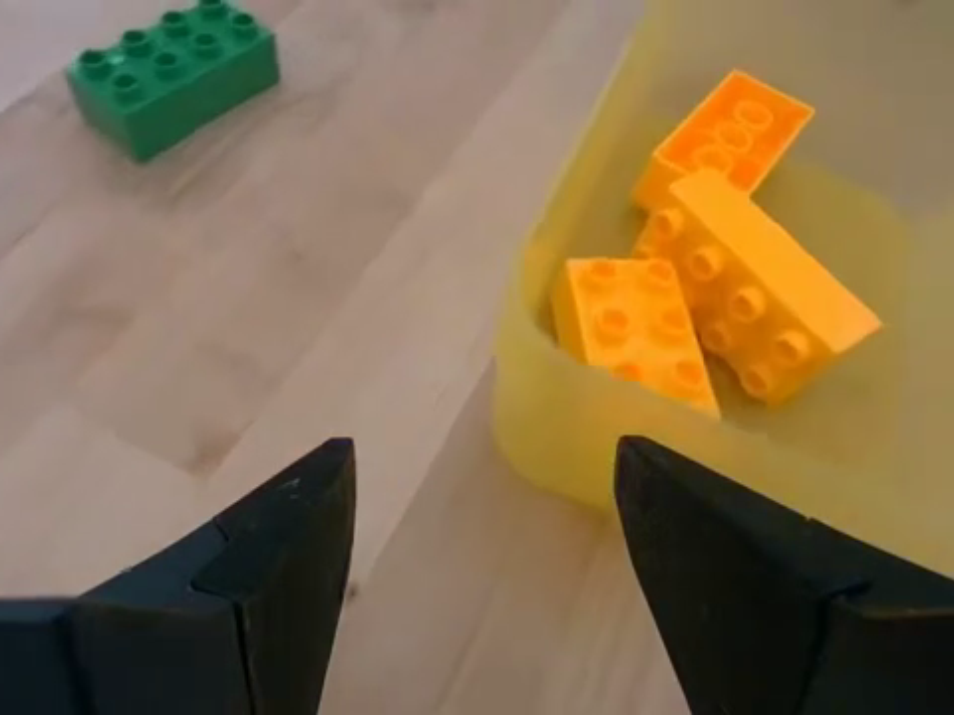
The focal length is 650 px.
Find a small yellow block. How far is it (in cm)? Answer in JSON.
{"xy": [782, 318], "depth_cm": 17.1}
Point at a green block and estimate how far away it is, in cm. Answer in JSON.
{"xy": [185, 68], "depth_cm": 20.7}
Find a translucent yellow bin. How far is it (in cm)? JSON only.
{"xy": [909, 187], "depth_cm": 24.1}
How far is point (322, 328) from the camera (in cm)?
18.5
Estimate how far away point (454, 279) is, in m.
0.198
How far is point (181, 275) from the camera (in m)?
0.189
